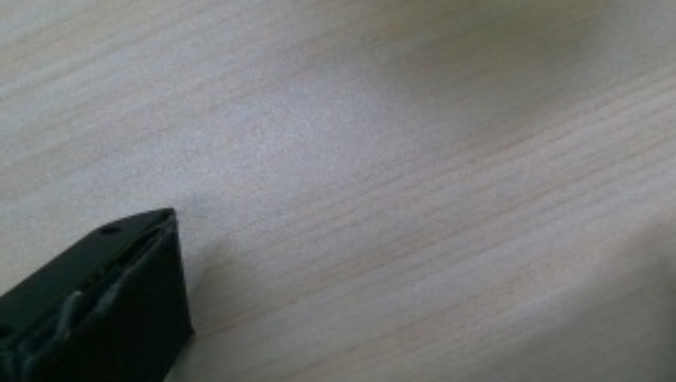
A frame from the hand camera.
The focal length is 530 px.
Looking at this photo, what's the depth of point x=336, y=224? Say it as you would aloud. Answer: four inches
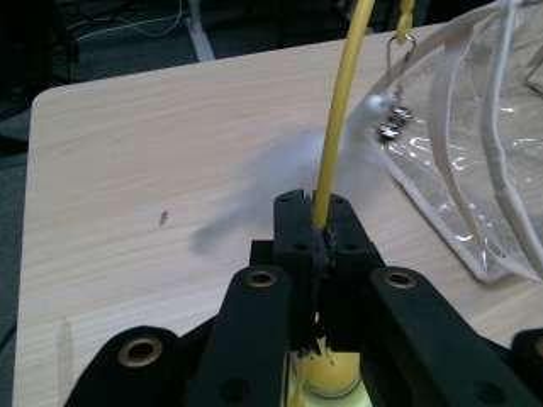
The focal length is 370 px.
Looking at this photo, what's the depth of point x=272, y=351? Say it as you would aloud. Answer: two inches
